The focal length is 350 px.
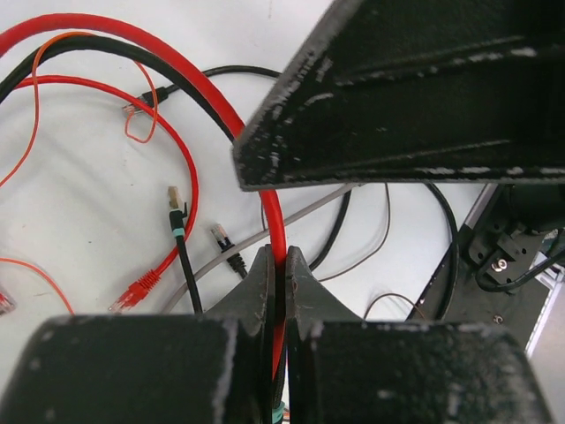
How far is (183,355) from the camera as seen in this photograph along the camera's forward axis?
0.032 meters

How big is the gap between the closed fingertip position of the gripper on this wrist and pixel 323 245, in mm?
174

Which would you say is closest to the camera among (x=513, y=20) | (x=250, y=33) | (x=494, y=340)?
(x=494, y=340)

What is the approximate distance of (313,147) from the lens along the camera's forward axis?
0.086m

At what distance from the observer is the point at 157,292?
0.909 feet

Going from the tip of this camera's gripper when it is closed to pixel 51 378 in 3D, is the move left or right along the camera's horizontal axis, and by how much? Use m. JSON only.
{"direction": "left", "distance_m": 0.019}

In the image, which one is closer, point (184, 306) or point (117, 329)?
point (117, 329)

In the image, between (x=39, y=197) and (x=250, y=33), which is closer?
(x=39, y=197)

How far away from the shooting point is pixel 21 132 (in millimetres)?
280

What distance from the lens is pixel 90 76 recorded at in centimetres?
30.3

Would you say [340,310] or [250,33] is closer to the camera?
[340,310]

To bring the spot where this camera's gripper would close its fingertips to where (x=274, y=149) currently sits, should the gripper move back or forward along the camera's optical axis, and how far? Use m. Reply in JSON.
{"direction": "back", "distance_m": 0.062}

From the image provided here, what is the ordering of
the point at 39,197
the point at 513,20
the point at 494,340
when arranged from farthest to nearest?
the point at 39,197 → the point at 513,20 → the point at 494,340

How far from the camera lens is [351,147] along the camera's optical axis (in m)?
0.084

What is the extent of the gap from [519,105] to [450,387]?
0.224 ft

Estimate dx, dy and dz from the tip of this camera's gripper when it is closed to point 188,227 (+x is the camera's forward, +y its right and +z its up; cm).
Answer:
(14.1, -8.0, 0.7)

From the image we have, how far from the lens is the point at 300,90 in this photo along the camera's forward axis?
0.080m

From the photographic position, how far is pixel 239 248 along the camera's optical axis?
292mm

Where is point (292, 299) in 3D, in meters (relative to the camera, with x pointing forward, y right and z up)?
(0.091, 0.002, -0.022)

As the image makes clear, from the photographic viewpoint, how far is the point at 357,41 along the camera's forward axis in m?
0.074

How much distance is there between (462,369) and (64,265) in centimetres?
30.1

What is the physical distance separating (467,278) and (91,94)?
1.295 ft

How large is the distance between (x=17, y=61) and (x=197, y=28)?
0.158m

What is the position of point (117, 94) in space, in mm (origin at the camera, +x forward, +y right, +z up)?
(291, -143, 102)

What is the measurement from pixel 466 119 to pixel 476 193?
343mm

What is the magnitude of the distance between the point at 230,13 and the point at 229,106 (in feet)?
0.920

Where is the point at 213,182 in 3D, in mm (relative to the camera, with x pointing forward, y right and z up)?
(308, -65, 29)
